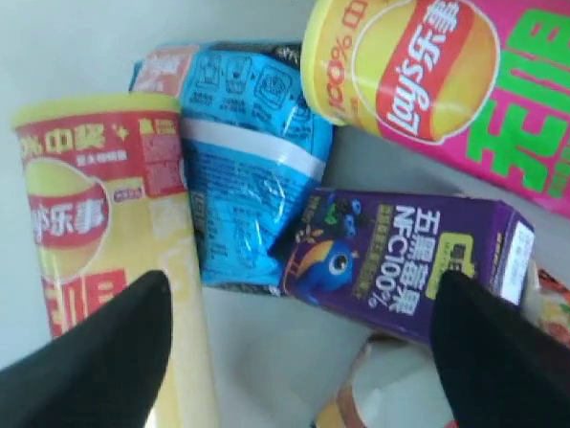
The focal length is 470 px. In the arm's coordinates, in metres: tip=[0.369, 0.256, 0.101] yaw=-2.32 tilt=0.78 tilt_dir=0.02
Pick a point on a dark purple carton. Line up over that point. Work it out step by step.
Dark purple carton: pixel (411, 257)
Spot straight below the gripper: (380, 294)
Offset right in the picture ≈ 0.010 m
Offset up in the picture ≈ 0.012 m
Picture right, in the arm's axes = (cos(yaw), sin(yaw)) = (cos(-2.32), sin(-2.32)) = (-0.681, -0.732)
Picture up, in the arm's axes = (-sin(yaw), cos(yaw)) = (0.732, -0.681)
Move = offset right × picture right + offset up × picture up = 0.010 × (-0.681, -0.732) + 0.012 × (0.732, -0.681) = (0.002, -0.015) m
Goal = tip + move = (0.369, 0.256) + (0.002, -0.015) = (0.371, 0.241) m
Distance to move = √(0.002² + (-0.015)²) = 0.015 m
Lined up before moving (within 0.02 m)? 0.015 < 0.02, so yes
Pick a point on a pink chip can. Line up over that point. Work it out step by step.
Pink chip can: pixel (497, 94)
Spot straight below the gripper: (380, 294)
Offset right in the picture ≈ 0.042 m
Offset up in the picture ≈ 0.059 m
Picture right, in the arm's axes = (cos(yaw), sin(yaw)) = (cos(-2.32), sin(-2.32)) = (-0.681, -0.732)
Picture up, in the arm's axes = (-sin(yaw), cos(yaw)) = (0.732, -0.681)
Move = offset right × picture right + offset up × picture up = 0.042 × (-0.681, -0.732) + 0.059 × (0.732, -0.681) = (0.015, -0.071) m
Goal = tip + move = (0.369, 0.256) + (0.015, -0.071) = (0.384, 0.185) m
Distance to move = √(0.015² + (-0.071)²) = 0.073 m
Lined up before moving (within 0.02 m)? 0.073 ≥ 0.02, so no
